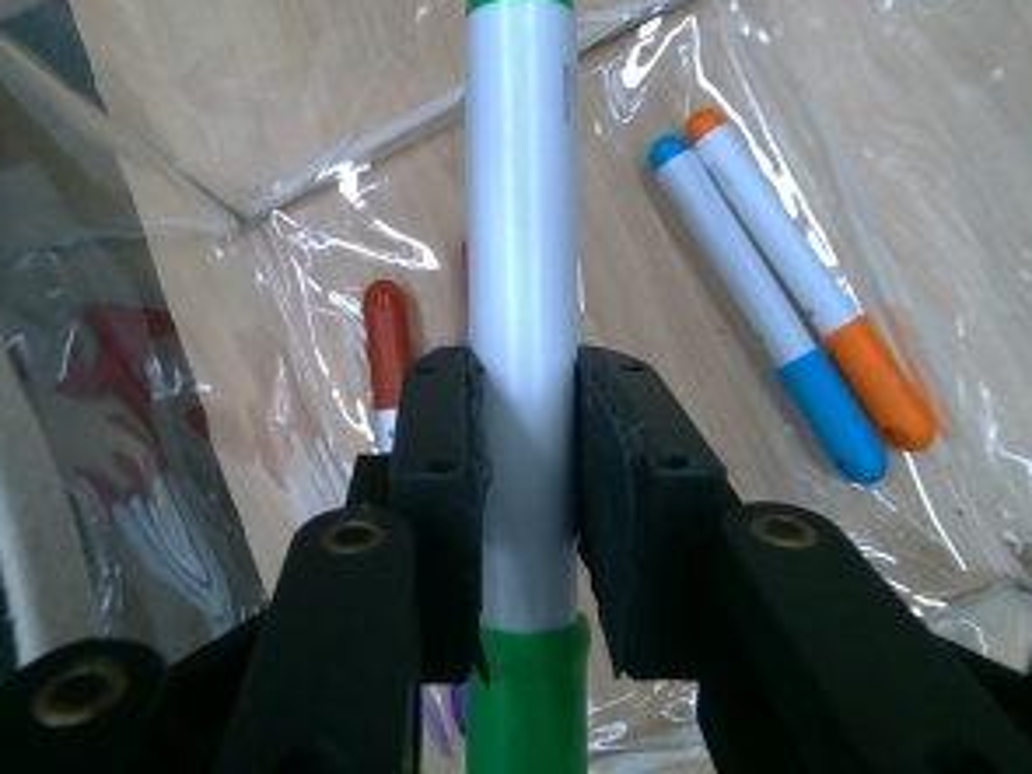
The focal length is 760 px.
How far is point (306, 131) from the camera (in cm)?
29.7
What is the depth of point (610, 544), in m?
0.08
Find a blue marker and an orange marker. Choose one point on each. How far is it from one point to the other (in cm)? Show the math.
Blue marker: at (809, 376), depth ≈ 24.8 cm
Orange marker: at (900, 415), depth ≈ 24.4 cm
Gap across the image ≈ 3.0 cm
Depth gap = 24.8 - 24.4 = 0.4 cm
Distance = √(gap across the image² + depth gap²) = √(3.0² + 0.4²) = 3.0 cm
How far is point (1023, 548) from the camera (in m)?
0.25
